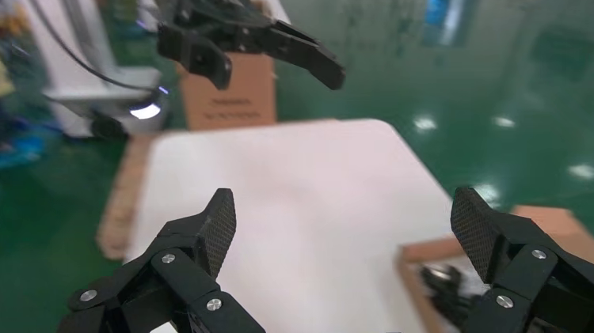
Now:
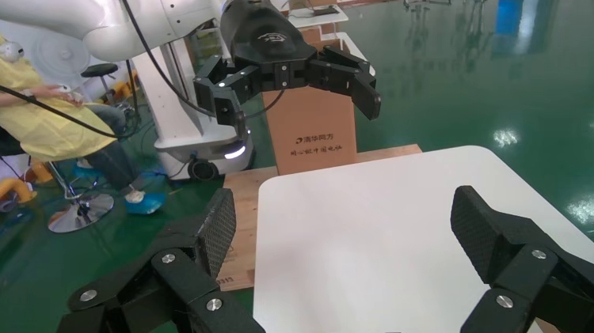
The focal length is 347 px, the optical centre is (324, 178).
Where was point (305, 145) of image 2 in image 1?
[220, 109]
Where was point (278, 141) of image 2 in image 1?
[192, 102]
